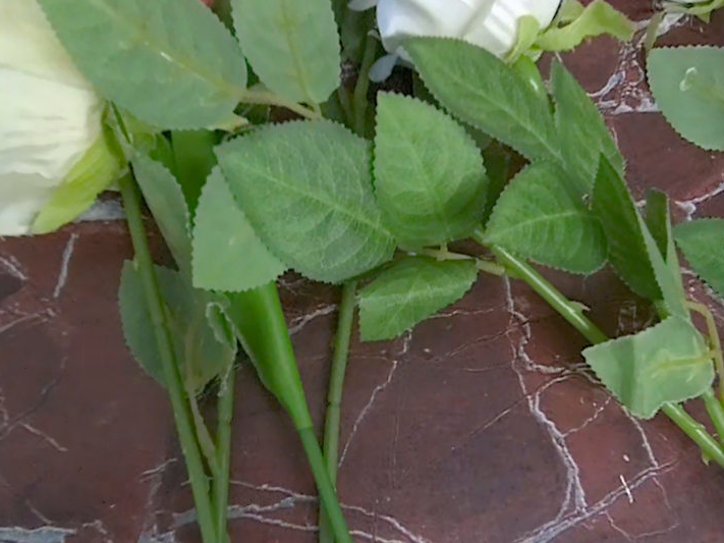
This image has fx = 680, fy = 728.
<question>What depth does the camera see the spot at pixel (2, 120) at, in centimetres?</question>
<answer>18.3 centimetres</answer>
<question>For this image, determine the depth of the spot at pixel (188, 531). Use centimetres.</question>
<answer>21.4 centimetres</answer>
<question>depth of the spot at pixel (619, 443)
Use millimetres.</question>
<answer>246 millimetres</answer>
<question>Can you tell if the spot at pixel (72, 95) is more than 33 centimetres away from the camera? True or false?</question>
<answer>false</answer>
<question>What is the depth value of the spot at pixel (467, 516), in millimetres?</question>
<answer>230 millimetres</answer>
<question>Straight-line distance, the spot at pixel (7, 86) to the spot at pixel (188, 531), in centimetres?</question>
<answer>13.3 centimetres</answer>
